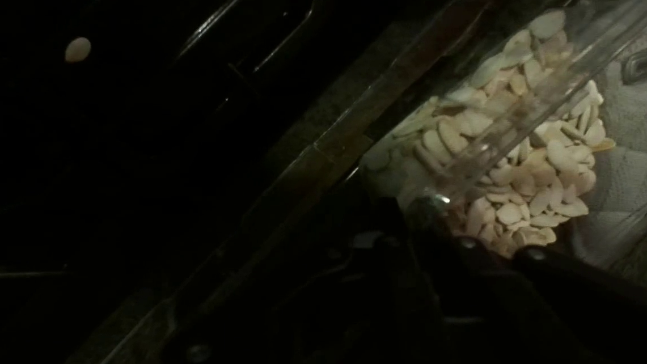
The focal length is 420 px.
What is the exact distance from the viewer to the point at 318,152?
15.53 inches

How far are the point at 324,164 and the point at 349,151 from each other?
0.087 feet

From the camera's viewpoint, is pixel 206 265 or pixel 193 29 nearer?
pixel 193 29

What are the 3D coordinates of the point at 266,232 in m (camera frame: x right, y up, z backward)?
(-0.055, -0.048, -0.399)

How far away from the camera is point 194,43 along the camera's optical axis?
0.282 meters

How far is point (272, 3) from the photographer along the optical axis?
11.76 inches

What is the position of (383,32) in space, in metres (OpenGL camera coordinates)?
(0.055, 0.138, -0.383)

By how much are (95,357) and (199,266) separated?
123 mm

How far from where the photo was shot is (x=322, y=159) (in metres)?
0.394

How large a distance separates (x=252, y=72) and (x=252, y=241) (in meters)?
0.161

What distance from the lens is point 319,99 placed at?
380 millimetres

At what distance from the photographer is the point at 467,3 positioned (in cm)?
39.2

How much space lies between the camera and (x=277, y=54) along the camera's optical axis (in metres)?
0.324

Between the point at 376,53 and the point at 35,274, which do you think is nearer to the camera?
the point at 35,274

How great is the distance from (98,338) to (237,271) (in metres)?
0.133

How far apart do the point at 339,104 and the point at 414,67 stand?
0.081 meters

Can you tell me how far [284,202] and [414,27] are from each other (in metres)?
0.207

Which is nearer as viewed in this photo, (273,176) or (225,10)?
(225,10)

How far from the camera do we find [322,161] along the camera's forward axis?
0.393 m

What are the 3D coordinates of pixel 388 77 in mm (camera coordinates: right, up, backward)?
(62, 100, -400)

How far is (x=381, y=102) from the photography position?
39.9 centimetres
